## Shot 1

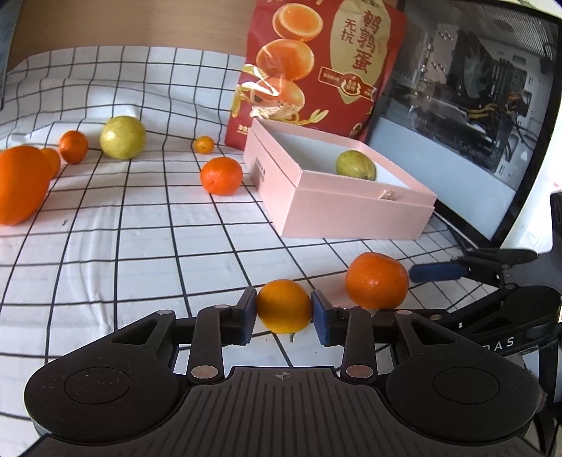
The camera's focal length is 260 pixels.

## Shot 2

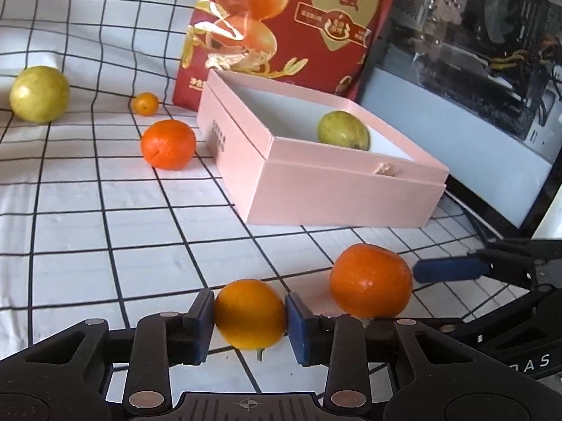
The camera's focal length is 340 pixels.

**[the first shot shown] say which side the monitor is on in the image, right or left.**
right

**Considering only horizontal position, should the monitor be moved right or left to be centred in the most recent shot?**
left

